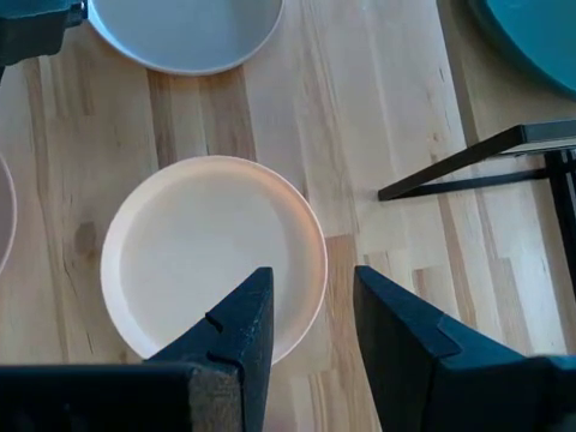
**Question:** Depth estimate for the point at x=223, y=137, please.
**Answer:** 356 mm

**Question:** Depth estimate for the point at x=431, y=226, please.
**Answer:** 392 mm

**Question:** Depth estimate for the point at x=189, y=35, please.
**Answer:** 359 mm

